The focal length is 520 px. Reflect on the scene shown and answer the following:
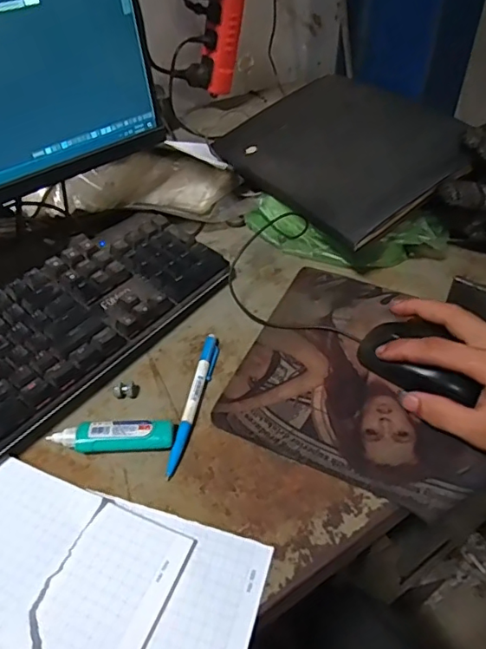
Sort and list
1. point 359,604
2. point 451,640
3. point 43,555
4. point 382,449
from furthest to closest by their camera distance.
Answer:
1. point 451,640
2. point 359,604
3. point 382,449
4. point 43,555

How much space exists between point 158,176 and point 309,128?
19.3 centimetres

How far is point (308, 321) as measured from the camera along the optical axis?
50.1 cm

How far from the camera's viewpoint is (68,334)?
44.5 cm

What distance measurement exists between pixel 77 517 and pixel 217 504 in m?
0.10

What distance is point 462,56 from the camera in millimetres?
812

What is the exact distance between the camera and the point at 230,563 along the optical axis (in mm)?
349

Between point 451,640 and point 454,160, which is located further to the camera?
point 451,640

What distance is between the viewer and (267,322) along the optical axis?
0.50 metres

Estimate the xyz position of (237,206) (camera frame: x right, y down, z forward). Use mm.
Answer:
(-7, -143, 623)

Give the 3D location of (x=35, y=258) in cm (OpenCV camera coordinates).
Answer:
(-23.1, -7.4, 57.4)

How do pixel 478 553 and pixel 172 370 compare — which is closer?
pixel 172 370

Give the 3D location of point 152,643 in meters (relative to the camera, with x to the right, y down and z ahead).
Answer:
(-0.052, 0.182, 0.315)

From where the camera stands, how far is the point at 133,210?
0.59 meters

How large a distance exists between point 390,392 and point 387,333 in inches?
1.98

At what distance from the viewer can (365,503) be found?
37.9cm

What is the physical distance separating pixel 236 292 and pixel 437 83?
55.0 centimetres

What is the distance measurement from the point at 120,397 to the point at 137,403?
1.5 centimetres

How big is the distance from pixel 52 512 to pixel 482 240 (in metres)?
0.48

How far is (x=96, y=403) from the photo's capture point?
44.1 cm

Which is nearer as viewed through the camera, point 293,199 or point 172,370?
point 172,370

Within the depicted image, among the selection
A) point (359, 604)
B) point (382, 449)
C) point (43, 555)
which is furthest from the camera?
point (359, 604)

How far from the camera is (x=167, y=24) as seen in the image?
31.69 inches
